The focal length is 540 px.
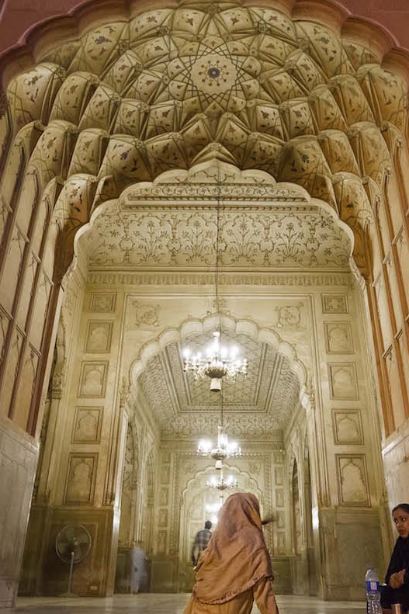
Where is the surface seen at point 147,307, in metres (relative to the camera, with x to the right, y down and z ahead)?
(-1.09, 0.00, 10.35)

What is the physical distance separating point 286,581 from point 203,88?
14.2 metres

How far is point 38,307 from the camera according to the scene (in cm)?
638

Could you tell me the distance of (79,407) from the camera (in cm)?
960

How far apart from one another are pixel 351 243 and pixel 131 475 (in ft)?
30.8

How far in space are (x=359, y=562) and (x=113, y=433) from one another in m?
4.47

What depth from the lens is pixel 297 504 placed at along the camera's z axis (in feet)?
51.3

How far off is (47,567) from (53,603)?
6.92 feet

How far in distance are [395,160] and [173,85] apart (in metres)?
2.75

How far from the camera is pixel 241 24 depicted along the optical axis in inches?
230

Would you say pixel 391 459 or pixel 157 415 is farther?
pixel 157 415

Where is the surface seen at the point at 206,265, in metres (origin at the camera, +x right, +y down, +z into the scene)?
(0.05, -0.80, 10.41)

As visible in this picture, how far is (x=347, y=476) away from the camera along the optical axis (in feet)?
29.3

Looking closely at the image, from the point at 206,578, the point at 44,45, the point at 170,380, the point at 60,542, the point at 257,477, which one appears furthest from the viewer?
the point at 257,477

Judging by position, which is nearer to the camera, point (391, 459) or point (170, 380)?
point (391, 459)

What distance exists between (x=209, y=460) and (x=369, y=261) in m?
12.6

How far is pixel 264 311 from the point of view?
33.4 ft

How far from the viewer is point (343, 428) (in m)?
9.28

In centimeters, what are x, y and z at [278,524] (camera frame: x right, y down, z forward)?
(224, 660, 1647)

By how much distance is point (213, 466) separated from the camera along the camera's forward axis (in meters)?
17.3

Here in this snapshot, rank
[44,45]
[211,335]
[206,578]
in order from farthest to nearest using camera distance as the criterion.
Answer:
[211,335] > [44,45] > [206,578]

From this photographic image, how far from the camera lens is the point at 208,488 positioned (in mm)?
17634

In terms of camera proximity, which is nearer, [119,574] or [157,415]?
[119,574]
